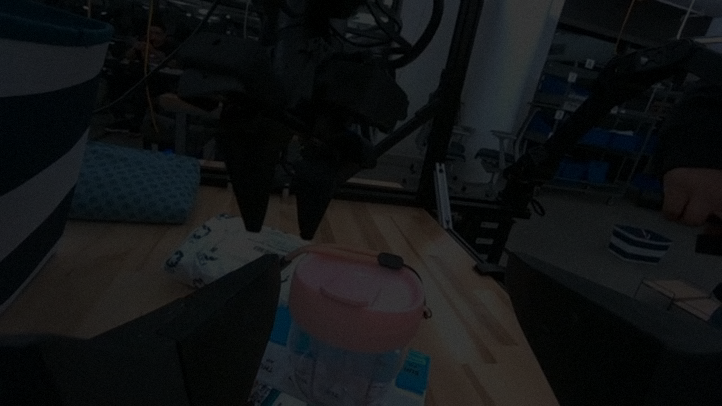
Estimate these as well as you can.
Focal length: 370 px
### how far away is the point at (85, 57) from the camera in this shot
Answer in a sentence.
Seen from the camera, the point at (85, 57) lies at a depth of 9.5 in.

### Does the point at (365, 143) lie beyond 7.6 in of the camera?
Yes

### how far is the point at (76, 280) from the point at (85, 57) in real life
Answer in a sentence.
The straight-line distance between the point at (85, 57) and the point at (76, 280) is 9.9 in.

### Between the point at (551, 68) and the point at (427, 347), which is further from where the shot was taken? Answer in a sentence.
Measured from the camera, the farther of the point at (427, 347) and the point at (551, 68) is the point at (551, 68).

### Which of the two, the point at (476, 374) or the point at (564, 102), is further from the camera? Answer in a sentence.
Of the point at (476, 374) and the point at (564, 102), the camera is farther from the point at (564, 102).

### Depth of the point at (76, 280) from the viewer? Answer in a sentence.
The point at (76, 280) is at a depth of 14.9 in.

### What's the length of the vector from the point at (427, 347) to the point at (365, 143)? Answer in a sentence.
The distance from the point at (427, 347) to the point at (365, 143) is 8.6 in.

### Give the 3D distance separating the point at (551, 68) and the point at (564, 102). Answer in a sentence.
A string stretched from the point at (551, 68) to the point at (564, 102) would measure 20.4 in.

